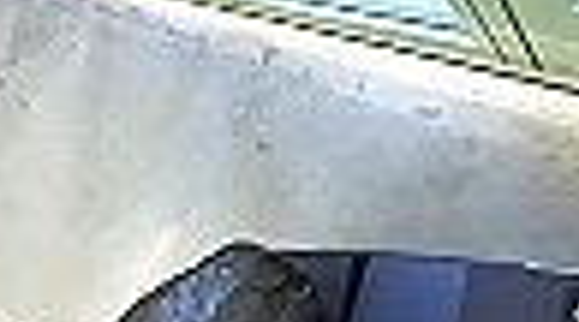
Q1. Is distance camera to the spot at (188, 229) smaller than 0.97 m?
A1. no

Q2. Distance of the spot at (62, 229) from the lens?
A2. 1.84 m

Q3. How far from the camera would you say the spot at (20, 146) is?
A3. 2.23 m

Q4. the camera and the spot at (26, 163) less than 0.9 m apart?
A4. no

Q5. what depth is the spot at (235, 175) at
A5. 1.44 m

